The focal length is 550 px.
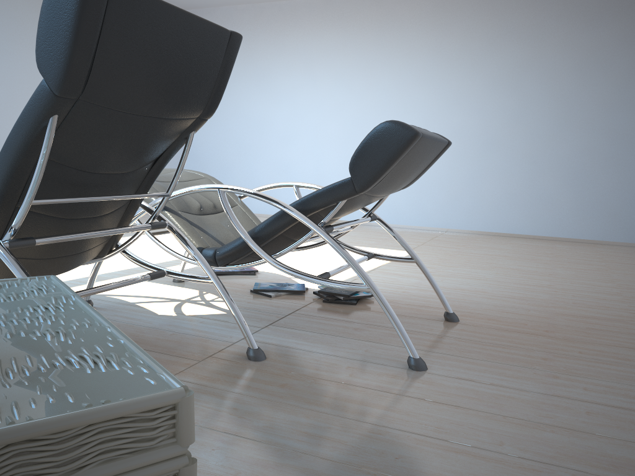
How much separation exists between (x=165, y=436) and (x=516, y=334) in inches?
91.0

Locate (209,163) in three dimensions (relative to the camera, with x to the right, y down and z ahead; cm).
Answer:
(-159, -111, 814)

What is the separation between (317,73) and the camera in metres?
7.32

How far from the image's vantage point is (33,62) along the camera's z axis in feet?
19.1

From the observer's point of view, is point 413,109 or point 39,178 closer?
point 39,178

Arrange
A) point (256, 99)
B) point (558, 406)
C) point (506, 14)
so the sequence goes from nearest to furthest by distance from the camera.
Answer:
point (558, 406) → point (506, 14) → point (256, 99)

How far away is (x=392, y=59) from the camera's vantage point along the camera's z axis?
690 cm

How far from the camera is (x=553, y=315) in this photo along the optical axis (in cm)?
302

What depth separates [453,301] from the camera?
325cm

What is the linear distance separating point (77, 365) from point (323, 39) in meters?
7.11

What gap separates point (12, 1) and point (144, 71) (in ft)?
16.5

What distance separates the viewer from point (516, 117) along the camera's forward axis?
6398 millimetres

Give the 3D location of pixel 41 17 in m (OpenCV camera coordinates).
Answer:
(-0.73, -0.58, 1.45)

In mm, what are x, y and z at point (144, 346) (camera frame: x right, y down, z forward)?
(-713, 449, 2271)

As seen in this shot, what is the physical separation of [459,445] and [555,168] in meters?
5.46

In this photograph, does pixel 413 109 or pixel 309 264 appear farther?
pixel 413 109

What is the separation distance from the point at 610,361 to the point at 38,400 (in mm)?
2321

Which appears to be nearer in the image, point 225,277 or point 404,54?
point 225,277

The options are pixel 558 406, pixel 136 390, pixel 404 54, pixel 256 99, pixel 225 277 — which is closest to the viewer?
pixel 136 390

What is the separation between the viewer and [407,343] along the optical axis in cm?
213

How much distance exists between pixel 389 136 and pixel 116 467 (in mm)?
1710

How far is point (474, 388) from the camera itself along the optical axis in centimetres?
196

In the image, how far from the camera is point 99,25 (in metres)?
1.46
